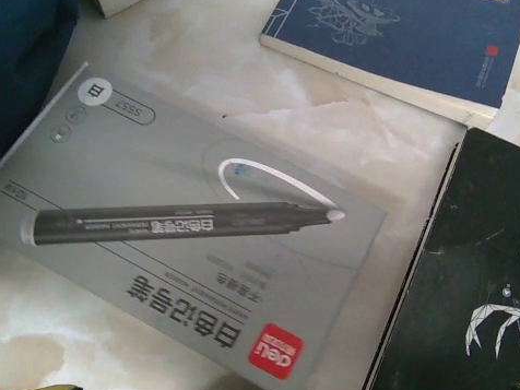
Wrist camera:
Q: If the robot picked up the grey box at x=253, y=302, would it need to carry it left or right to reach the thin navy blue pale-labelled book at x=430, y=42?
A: Right
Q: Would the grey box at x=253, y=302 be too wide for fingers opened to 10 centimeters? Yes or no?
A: No
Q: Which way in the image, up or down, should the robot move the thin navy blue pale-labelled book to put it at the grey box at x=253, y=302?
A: Down
